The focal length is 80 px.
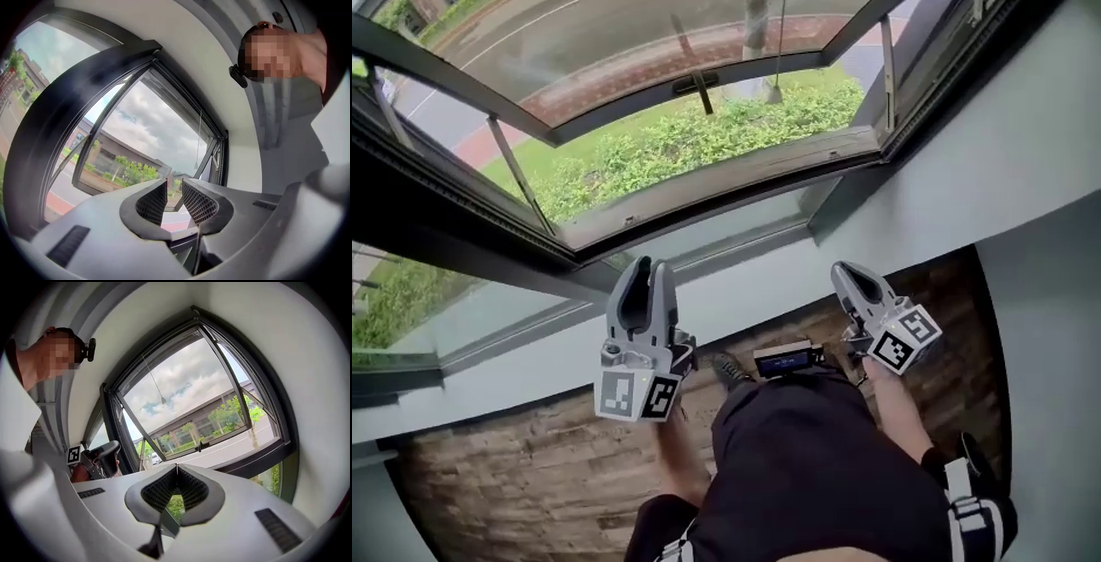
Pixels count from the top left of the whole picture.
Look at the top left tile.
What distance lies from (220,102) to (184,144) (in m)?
0.386

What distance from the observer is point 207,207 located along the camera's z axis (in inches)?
2.40

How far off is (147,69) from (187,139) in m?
0.487

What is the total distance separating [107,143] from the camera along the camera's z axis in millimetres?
340

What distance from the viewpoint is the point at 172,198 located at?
0.602 meters

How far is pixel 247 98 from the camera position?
1.265 feet

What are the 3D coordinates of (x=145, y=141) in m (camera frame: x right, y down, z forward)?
(-0.161, 0.008, 0.441)

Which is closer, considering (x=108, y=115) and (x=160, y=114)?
(x=108, y=115)

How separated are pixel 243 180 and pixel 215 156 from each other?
11.49 inches

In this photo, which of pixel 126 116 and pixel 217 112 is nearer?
pixel 126 116

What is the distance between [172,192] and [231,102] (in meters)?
0.791

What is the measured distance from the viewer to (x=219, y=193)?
0.211ft

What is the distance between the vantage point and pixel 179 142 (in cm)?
55.5

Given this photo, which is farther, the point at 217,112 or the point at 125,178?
the point at 217,112

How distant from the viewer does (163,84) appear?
397 mm

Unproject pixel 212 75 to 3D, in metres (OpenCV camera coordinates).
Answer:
(0.210, -0.358, 0.364)

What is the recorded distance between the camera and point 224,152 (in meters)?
0.625
